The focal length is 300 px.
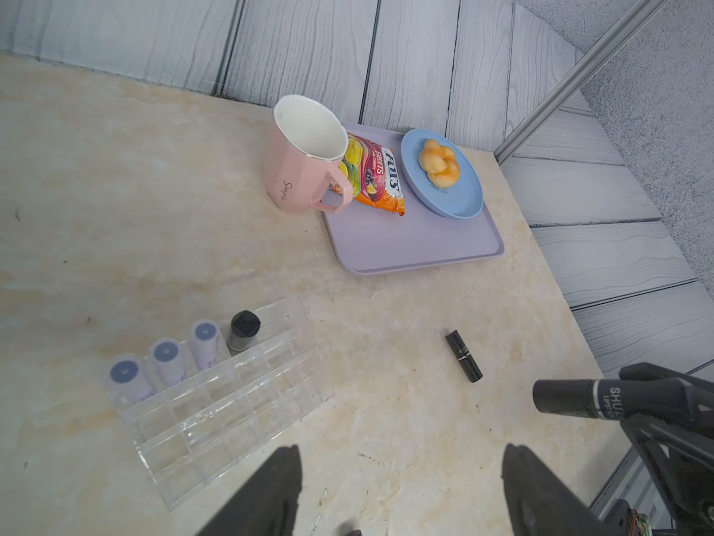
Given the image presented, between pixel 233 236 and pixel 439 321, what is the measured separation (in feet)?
0.99

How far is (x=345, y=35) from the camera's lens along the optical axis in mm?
456

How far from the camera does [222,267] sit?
13.71 inches

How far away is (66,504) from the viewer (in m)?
0.23

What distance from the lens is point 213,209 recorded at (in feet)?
1.23

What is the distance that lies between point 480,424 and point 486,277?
0.813 feet

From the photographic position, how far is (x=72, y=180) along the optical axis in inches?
12.94

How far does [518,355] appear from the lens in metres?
0.49

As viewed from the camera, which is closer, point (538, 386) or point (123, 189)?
point (538, 386)

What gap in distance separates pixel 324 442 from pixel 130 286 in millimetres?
233

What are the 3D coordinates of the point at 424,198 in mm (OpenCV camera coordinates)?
(121, -111, 517)

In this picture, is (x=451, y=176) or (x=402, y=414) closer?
(x=402, y=414)

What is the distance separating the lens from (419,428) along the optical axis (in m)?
0.36

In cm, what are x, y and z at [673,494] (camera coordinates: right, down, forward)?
(15.9, 10.6, 12.6)

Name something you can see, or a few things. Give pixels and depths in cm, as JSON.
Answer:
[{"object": "organizer", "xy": [214, 432], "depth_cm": 28.1}, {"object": "held lipstick", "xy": [571, 396], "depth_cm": 14.3}, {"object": "tabletop", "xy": [93, 208], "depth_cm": 32.5}, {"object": "lilac tubes", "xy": [165, 360], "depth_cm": 20.5}, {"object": "loose black lipstick", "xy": [463, 355], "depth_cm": 42.1}]

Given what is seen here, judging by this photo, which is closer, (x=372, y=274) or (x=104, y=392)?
(x=104, y=392)

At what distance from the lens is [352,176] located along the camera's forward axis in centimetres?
44.4

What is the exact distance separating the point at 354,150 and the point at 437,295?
243 mm
